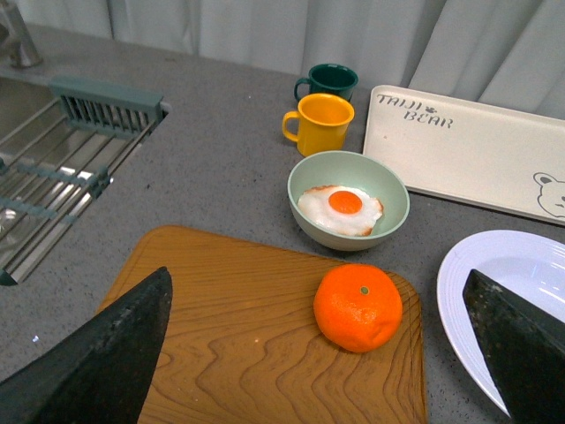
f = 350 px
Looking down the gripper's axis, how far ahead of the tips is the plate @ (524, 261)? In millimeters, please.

230

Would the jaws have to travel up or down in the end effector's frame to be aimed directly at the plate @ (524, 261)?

down

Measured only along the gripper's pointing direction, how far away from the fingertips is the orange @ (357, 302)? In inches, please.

5.2

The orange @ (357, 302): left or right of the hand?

right

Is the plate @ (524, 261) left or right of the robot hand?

right

